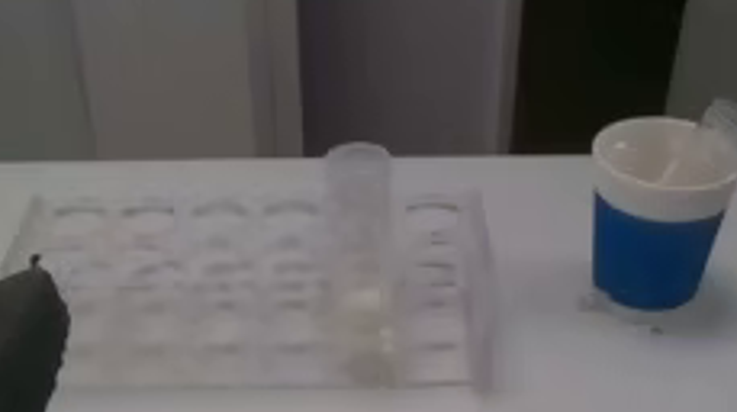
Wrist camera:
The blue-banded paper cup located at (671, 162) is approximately 0.06 meters in width.
